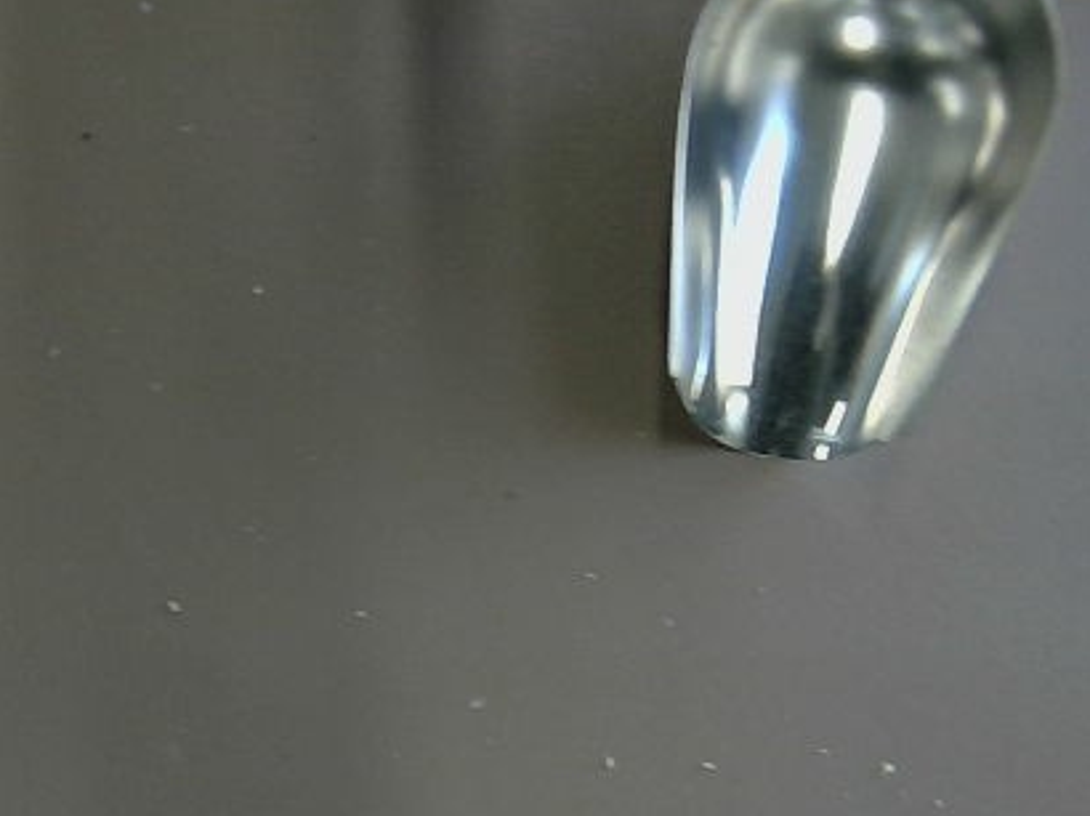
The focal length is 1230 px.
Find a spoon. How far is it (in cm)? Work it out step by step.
Location: (868, 86)
Edges: (677, 178), (1014, 201)
Apparent size = √((1014 − 677)² + (201 − 178)²) = 338 px
Real size ≈ 9.3 cm
Depth = focal length × real size ÷ apparent size = 1230 × 9.3 ÷ 338 = 33.8 cm
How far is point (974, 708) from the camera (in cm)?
35.9
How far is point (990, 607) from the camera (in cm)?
35.9
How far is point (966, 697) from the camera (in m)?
0.36
